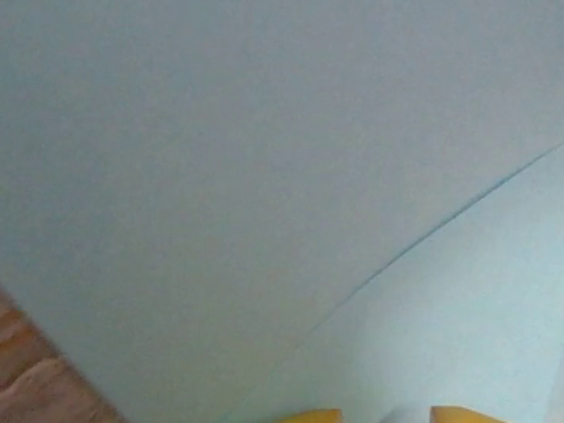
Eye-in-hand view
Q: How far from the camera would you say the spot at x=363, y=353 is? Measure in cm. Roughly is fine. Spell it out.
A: Ten centimetres.
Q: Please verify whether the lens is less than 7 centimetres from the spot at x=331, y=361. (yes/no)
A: No.
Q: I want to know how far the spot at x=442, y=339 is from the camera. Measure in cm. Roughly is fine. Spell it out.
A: Eleven centimetres.
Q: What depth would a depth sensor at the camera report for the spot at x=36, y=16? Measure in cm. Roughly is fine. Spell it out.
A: Seven centimetres.
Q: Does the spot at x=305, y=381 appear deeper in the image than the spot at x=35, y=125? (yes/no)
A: Yes.
